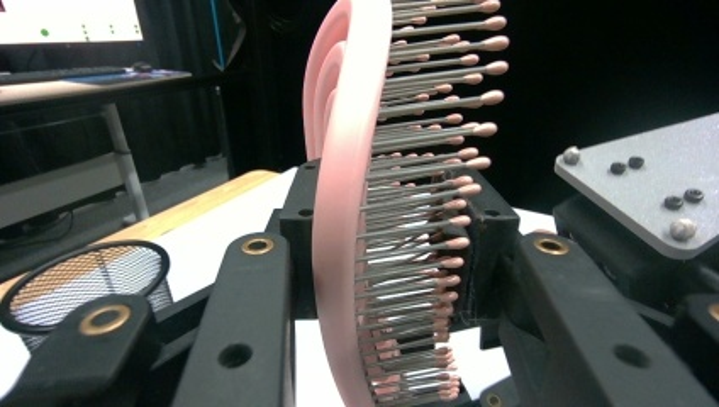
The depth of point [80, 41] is 1.408m.
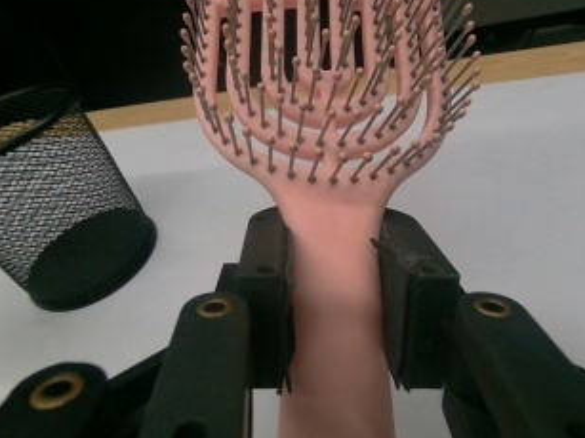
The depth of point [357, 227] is 0.091m.
